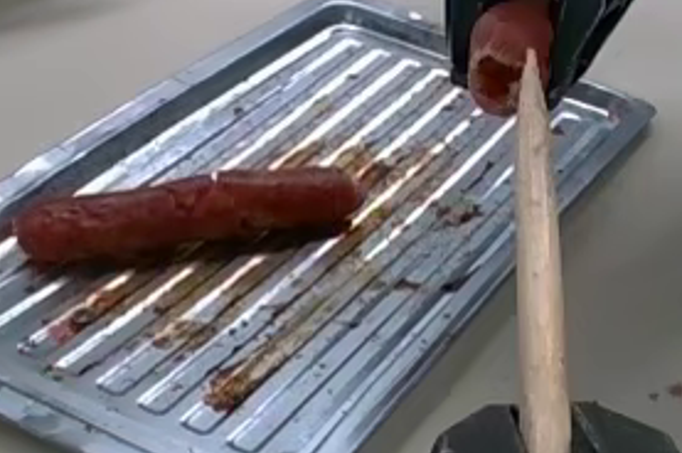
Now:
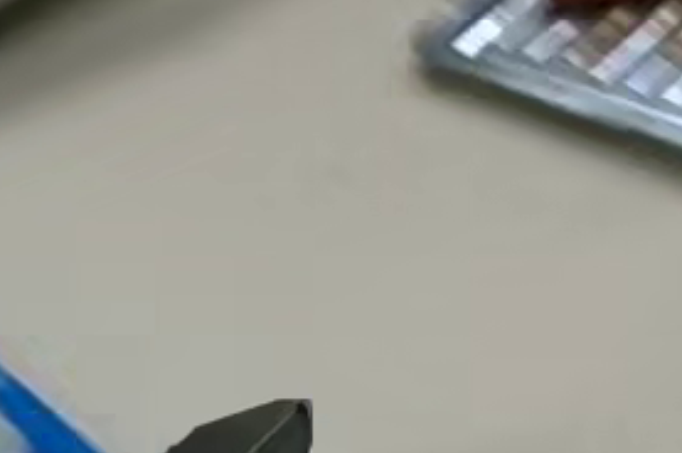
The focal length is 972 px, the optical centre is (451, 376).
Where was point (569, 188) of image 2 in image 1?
out of view
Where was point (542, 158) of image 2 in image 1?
out of view
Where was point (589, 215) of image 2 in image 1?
out of view
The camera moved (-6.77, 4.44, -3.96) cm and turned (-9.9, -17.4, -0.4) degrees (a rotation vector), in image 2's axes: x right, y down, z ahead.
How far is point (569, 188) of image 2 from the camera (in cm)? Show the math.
Same point in image 1: out of view, so can't triangulate
Depth ~ 27.5 cm
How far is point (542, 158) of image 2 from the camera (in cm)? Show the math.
Same point in image 1: out of view, so can't triangulate
Depth ~ 28.5 cm
